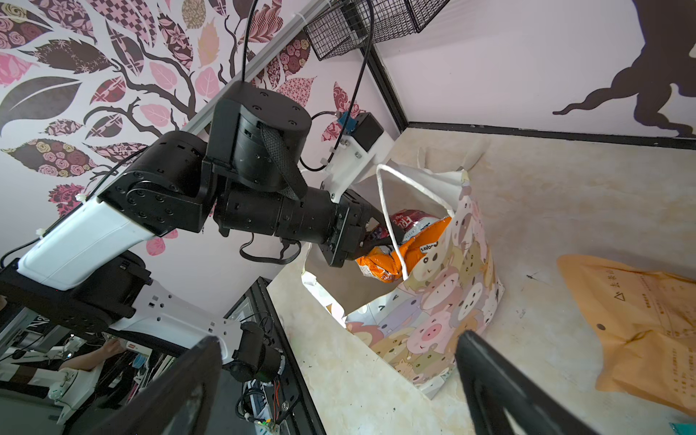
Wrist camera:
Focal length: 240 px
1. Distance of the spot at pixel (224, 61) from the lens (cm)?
61.6 cm.
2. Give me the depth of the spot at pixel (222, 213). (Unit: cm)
22.2 cm.
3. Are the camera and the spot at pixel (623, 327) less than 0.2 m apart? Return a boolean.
False
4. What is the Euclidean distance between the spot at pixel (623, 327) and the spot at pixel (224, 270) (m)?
0.845 m.
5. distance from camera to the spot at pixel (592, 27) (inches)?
15.8 in.
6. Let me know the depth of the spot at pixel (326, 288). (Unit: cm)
27.5 cm.
